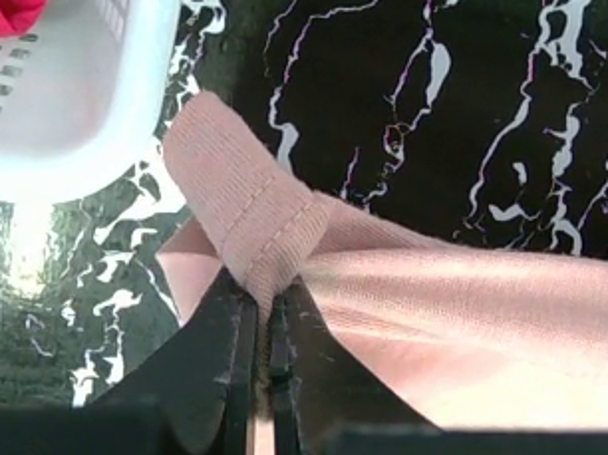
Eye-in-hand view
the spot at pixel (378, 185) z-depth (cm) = 35.4
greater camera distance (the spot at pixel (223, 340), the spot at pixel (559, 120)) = spot at pixel (559, 120)
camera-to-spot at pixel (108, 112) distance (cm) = 22.3
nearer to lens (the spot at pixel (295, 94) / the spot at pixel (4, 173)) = spot at pixel (4, 173)
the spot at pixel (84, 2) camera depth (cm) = 29.0
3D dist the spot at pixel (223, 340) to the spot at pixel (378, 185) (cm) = 25.7
